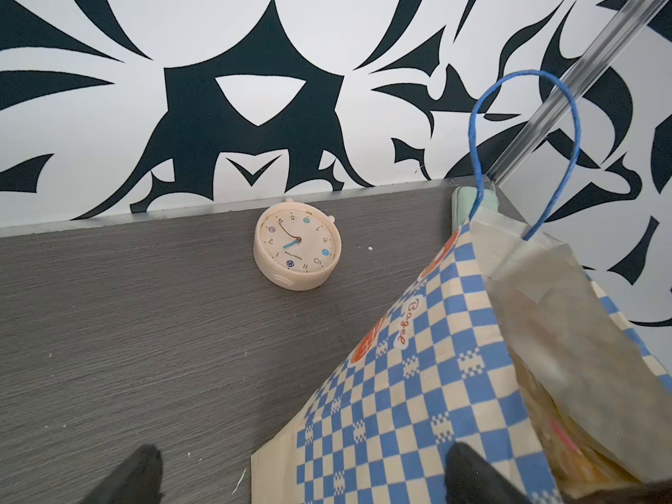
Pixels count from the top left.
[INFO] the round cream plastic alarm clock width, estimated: 12.2 centimeters
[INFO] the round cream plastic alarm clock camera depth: 46.2 centimeters
